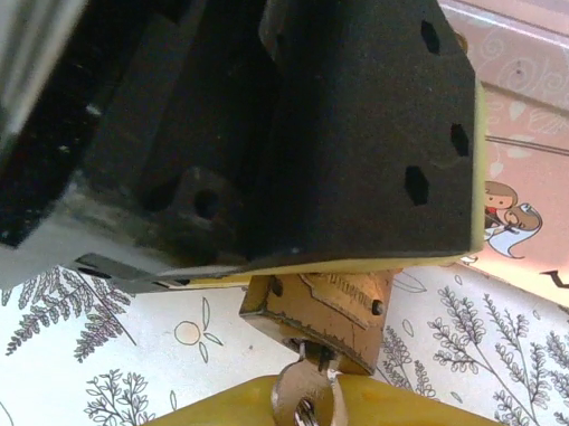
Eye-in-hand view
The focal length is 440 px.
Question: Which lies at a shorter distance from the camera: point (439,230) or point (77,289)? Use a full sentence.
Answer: Of point (439,230) and point (77,289), the shallower in depth is point (439,230).

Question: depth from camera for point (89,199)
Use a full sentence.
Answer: Looking through the camera, point (89,199) is about 3.6 centimeters away.

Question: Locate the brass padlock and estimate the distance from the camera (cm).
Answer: (330,309), 7.6 centimeters

